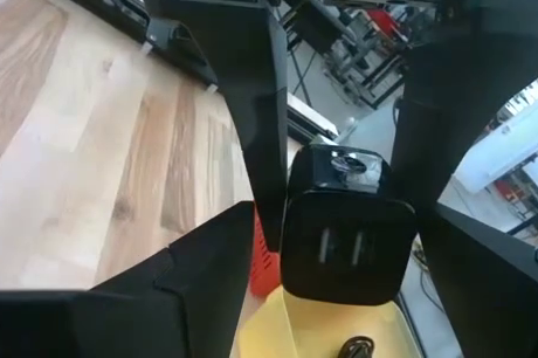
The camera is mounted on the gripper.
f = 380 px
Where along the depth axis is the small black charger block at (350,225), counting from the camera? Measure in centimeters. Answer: 9.3 centimeters
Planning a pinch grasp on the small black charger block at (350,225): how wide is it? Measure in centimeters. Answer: 3.2 centimeters
